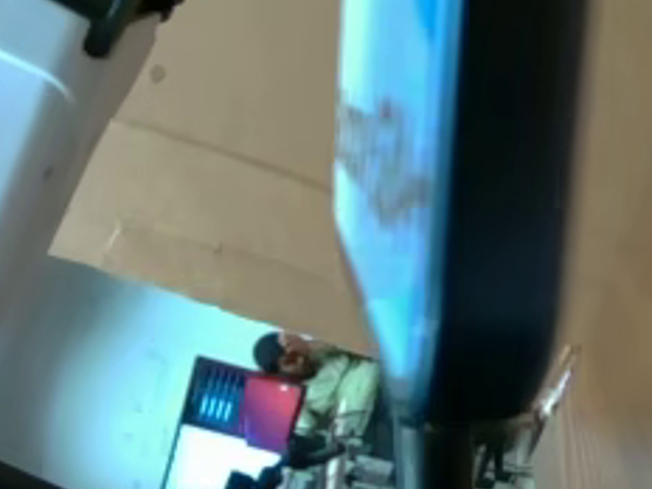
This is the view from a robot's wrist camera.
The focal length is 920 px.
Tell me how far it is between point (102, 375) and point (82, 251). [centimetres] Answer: 377.2 cm
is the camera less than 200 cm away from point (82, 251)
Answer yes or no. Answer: yes
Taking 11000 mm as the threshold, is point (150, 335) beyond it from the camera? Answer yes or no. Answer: no
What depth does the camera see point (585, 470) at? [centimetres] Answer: 70.4 cm
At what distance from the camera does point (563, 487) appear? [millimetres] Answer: 744 mm
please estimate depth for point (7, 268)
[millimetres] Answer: 255 mm
